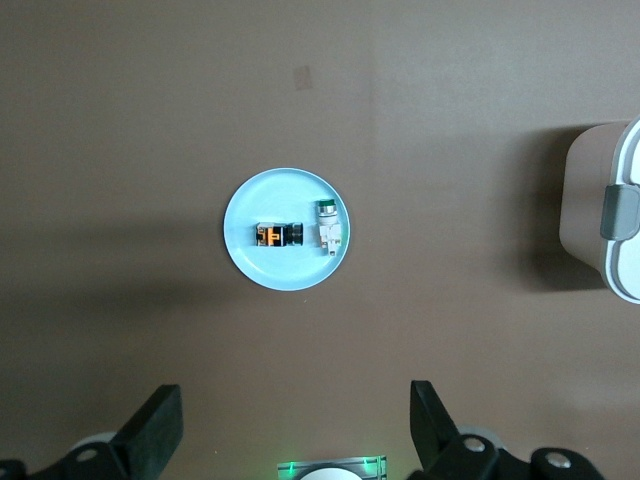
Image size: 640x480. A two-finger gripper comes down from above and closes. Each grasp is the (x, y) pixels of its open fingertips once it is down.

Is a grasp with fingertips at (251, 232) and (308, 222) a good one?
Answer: Yes

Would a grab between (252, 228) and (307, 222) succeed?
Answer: Yes

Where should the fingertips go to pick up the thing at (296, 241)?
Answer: [[279, 215], [281, 249]]

